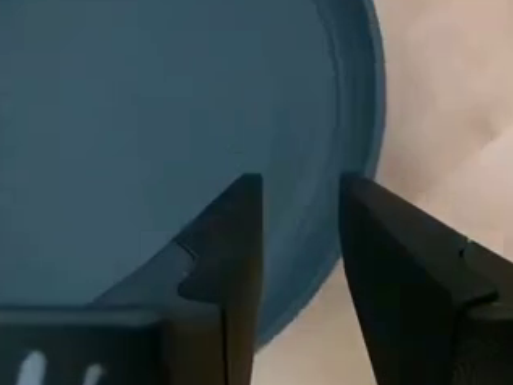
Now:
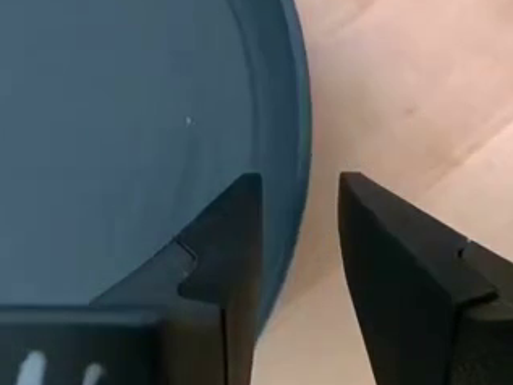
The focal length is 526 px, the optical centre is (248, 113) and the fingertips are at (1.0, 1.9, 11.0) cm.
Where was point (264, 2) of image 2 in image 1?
[348, 10]
